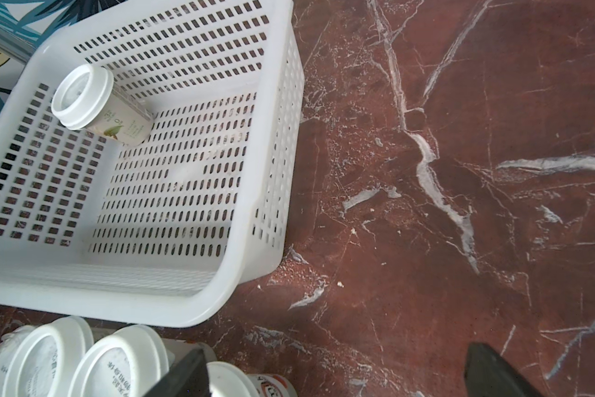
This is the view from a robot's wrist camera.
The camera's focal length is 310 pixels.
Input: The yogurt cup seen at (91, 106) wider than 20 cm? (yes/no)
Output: No
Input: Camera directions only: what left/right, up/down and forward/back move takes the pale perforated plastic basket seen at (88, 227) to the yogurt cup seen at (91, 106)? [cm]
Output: Right 4.0 cm / up 12.5 cm / back 4.7 cm
